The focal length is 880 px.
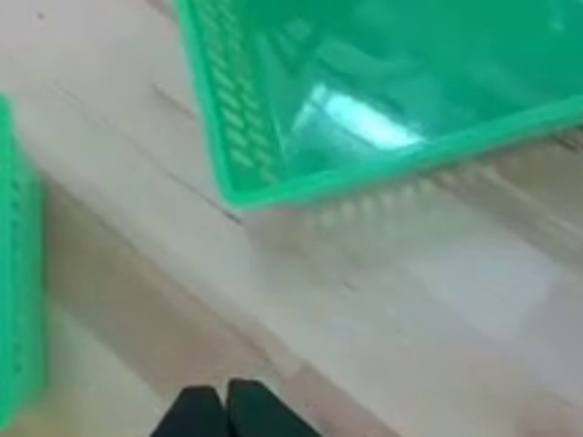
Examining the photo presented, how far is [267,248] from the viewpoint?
0.316m

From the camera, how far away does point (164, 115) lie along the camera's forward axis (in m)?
0.334

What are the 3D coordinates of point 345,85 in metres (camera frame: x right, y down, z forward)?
(0.017, -0.047, 0.325)

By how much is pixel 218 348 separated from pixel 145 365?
0.027 meters

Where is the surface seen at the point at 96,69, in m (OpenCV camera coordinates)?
(-0.077, -0.059, 0.342)

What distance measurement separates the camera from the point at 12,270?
0.267 meters

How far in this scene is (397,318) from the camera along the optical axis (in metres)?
0.305

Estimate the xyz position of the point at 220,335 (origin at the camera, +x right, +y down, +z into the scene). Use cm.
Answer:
(-2.6, 4.1, 31.1)

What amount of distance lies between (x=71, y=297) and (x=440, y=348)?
5.21 inches

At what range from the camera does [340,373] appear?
0.303m

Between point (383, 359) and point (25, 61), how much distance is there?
7.17 inches

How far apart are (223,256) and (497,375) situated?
99 millimetres

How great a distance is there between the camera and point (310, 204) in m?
0.318

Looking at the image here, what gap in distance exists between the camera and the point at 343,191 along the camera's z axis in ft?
1.039

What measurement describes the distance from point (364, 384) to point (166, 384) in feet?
0.225

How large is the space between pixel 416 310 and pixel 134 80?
0.136 metres

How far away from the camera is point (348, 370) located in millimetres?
303

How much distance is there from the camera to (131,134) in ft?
1.096
